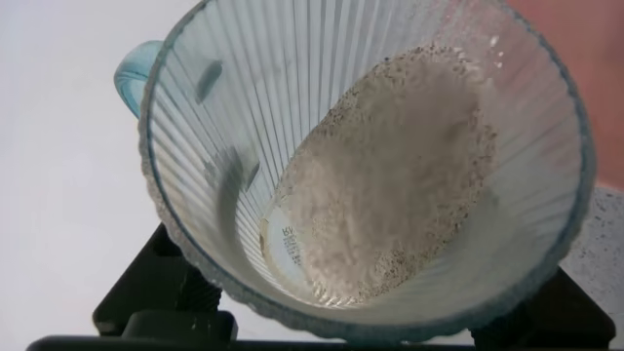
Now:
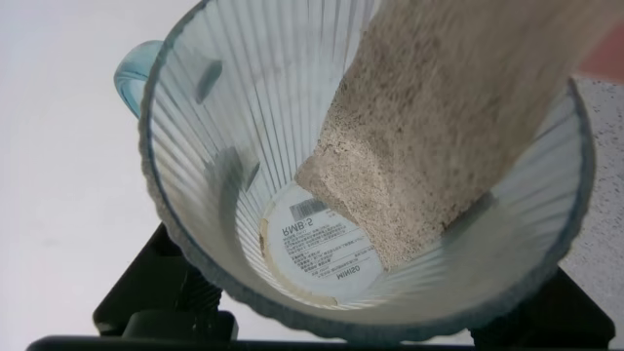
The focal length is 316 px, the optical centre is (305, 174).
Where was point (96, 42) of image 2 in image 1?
[77, 23]
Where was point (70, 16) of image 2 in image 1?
out of view
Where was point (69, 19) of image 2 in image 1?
out of view
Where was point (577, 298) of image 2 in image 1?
on the gripper
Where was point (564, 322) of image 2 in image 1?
on the gripper
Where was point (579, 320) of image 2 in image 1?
on the gripper
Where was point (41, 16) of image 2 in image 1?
out of view
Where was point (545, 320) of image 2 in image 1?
on the gripper
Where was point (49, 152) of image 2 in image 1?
out of view
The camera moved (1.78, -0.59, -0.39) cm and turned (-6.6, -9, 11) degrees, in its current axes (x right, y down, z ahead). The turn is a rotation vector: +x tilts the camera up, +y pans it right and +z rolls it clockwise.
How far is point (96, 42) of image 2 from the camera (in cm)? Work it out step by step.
Match in image 1: (77, 23)
Lens distortion: small
Corrected for the turn = (77, 23) rotated by (6.6, 9, -11) degrees = (110, 35)
Shift in x = 110 - 96 = 14 px
Pixels from centre = 110 - 305 = -195 px
Depth = (focal length · move right - pixels from centre · move ahead) / shift = (316 · 1.78 - (-195) · (-0.39)) / 14 = (562.48 - 76.05) / 14 = 486.43 / 14 = 34.7 cm
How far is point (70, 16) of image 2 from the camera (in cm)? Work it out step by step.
Match in image 1: out of view, so can't triangulate
Depth ≈ 33.5 cm
